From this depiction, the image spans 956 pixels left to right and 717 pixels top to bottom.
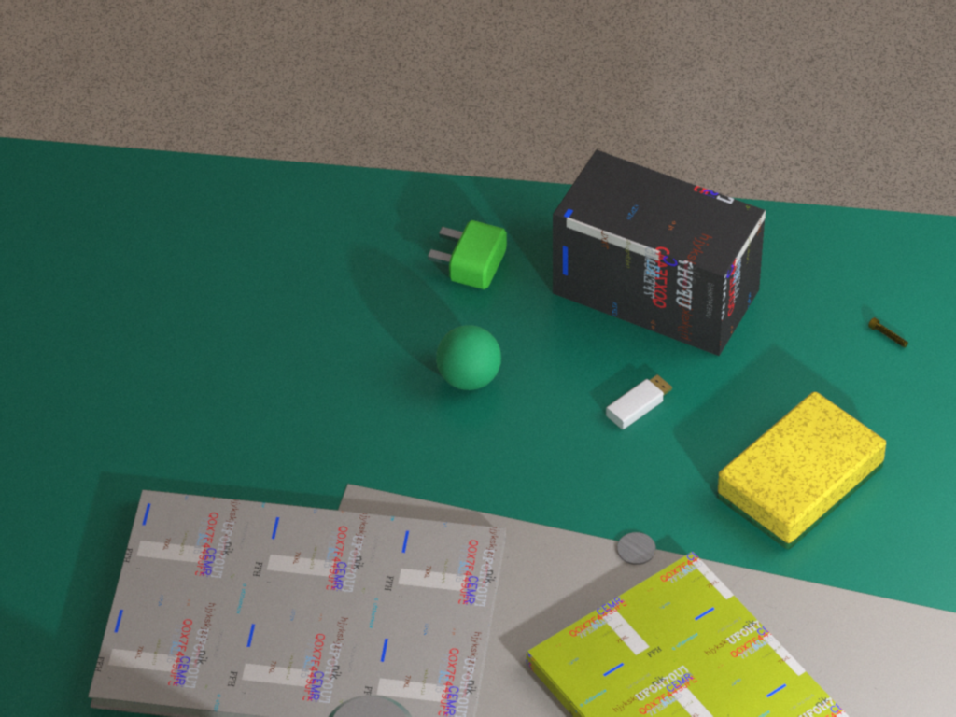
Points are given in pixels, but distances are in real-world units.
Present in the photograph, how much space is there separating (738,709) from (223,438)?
15.54 inches

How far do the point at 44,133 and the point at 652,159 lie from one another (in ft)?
2.028

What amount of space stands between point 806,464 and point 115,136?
4.543 feet

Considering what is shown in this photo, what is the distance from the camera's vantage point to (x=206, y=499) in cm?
207.0

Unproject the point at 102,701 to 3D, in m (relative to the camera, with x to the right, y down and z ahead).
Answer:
(-0.230, 0.210, 1.979)

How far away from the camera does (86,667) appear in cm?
200.3

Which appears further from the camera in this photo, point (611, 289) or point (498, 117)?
point (498, 117)

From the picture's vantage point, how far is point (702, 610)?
200.8cm

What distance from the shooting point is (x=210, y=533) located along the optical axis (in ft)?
6.733

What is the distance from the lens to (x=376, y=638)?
199.9 centimetres

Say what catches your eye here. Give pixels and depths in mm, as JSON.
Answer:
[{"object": "plug", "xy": [472, 253], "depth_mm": 2185}]

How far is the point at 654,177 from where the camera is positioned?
7.051ft

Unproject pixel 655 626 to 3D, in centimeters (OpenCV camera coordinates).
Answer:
(11.0, 16.6, 200.0)

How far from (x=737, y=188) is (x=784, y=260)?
1.025 metres

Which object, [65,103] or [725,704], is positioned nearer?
[725,704]

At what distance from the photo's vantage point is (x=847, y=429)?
81.87 inches

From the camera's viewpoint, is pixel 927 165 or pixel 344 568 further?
pixel 927 165

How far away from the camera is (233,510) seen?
2064mm
